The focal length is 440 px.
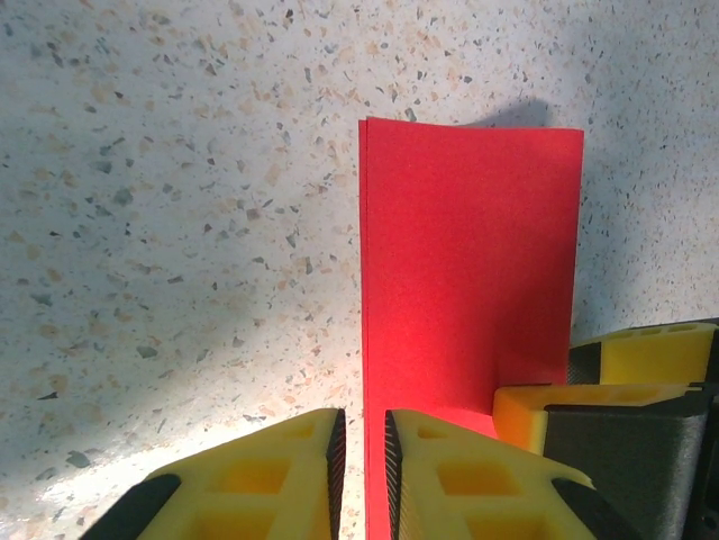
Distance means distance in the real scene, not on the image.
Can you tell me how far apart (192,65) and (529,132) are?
0.11 metres

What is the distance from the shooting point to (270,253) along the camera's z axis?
0.11 m

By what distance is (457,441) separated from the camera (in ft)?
0.24

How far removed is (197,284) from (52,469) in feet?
0.16

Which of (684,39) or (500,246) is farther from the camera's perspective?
(684,39)

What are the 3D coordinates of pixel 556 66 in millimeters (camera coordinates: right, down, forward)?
(78, -80, 171)

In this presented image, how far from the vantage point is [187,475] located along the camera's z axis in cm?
6.4

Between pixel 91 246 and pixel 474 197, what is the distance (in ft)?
0.37

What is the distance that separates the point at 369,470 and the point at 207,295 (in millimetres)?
81

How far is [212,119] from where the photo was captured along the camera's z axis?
102mm

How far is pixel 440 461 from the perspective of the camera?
69mm

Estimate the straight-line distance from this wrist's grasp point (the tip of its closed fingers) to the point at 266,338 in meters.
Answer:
0.04

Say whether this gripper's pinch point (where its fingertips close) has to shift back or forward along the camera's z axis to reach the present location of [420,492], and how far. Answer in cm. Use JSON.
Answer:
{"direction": "back", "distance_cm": 3.3}

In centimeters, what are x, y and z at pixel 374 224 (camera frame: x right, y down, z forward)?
(0.5, -1.3, 13.1)

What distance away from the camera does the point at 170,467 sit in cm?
6.7

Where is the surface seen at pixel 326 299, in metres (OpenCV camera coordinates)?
(-0.009, 0.009, 0.126)

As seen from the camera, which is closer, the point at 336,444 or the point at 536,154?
the point at 336,444

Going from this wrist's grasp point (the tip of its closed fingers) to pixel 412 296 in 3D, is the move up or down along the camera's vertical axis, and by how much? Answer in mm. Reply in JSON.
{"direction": "up", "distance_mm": 25}

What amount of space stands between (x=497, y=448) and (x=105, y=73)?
0.10 meters

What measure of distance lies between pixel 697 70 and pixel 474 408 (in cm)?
23.1

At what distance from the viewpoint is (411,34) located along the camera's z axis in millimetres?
130

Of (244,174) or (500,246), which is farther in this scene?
(500,246)

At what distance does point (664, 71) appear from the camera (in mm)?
220

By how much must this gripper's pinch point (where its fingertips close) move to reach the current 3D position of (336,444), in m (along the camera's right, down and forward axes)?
(-0.006, -0.002, -0.013)

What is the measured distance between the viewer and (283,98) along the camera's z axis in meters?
0.11

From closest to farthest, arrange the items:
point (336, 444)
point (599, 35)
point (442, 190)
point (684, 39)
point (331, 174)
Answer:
point (336, 444)
point (331, 174)
point (442, 190)
point (599, 35)
point (684, 39)

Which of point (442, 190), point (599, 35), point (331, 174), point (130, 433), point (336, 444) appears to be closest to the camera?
point (336, 444)
